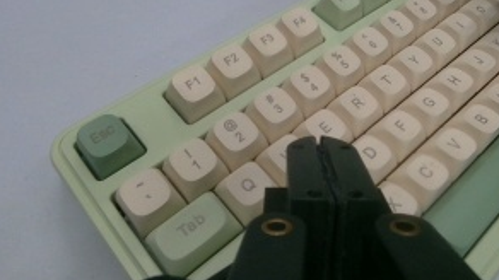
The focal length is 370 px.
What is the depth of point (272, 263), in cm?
6.0
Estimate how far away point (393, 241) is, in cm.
6.4
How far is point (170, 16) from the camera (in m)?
0.225
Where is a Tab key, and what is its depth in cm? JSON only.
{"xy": [192, 226], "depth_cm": 11.9}
